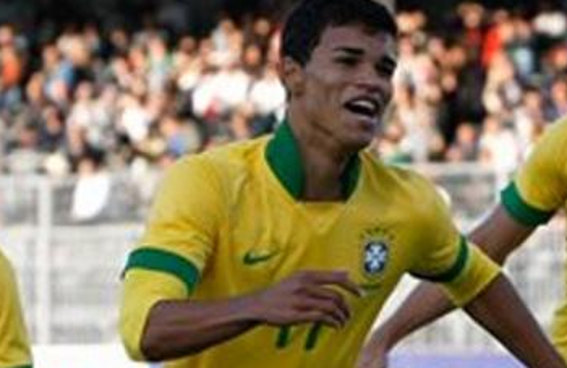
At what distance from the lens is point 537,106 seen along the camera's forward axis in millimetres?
38557

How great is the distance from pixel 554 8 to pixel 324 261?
35172 mm

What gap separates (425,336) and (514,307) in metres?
23.0

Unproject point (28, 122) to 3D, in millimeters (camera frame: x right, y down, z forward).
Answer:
(-2941, -709, 42879)

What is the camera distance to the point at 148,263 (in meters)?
8.38

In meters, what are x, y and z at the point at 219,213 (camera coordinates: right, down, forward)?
(-0.15, 0.07, 8.62)

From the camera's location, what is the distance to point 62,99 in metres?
43.6

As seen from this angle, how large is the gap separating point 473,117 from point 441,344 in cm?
923

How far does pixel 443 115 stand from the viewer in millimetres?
40662

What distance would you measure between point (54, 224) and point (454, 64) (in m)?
8.65

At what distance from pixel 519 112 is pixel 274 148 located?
29.8 m

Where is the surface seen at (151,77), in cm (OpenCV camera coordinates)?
(-155, -125, 4359)

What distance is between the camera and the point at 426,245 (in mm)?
9175

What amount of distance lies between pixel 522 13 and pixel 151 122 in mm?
5226

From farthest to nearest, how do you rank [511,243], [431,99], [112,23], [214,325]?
1. [112,23]
2. [431,99]
3. [511,243]
4. [214,325]

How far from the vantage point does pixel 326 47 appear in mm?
8625

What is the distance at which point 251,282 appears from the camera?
28.5 feet

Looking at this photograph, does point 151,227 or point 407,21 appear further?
point 407,21

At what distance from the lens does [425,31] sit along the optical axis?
4503 cm

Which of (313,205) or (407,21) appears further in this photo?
(407,21)

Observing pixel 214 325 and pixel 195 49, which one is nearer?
pixel 214 325

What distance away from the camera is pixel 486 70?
1637 inches

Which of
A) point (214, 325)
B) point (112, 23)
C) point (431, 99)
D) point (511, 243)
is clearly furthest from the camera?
point (112, 23)
